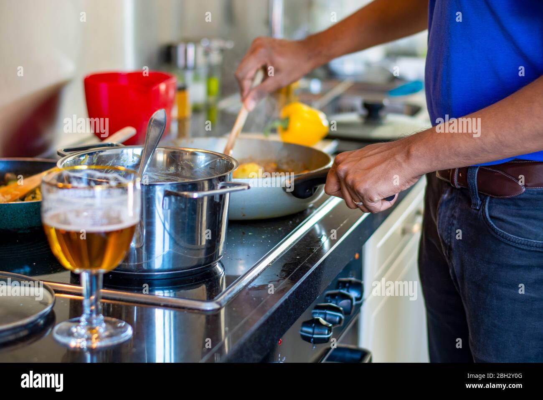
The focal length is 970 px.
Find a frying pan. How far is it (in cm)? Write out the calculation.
Pixel: (271, 188)
Edge pixels: (171, 143), (323, 188)
Span in pixels = sqrt((323 - 171)**2 + (188 - 143)**2) = 159 px
Actual span ~ 23.3 cm
Distance = focal length * actual span / span in pixels = 970 * 23.3 / 159 = 142.1 cm
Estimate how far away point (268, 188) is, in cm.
139.4
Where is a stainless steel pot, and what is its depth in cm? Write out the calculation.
Pixel: (174, 206)
Edge pixels: (138, 146), (208, 266)
Span in pixels = sqrt((208 - 138)**2 + (266 - 146)**2) = 139 px
Actual span ~ 17.0 cm
Distance = focal length * actual span / span in pixels = 970 * 17.0 / 139 = 118.6 cm
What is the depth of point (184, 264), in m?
1.196
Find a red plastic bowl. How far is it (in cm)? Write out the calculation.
Pixel: (128, 100)
Edge pixels: (87, 102), (174, 97)
Span in pixels = sqrt((174 - 87)**2 + (102 - 97)**2) = 87 px
Actual span ~ 15.4 cm
Distance = focal length * actual span / span in pixels = 970 * 15.4 / 87 = 171.7 cm
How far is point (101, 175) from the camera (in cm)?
109.2
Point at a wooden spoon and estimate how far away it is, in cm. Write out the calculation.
Pixel: (242, 116)
Edge pixels: (225, 154), (261, 69)
Span in pixels = sqrt((261 - 225)**2 + (154 - 69)**2) = 92 px
Actual span ~ 14.9 cm
Distance = focal length * actual span / span in pixels = 970 * 14.9 / 92 = 157.1 cm
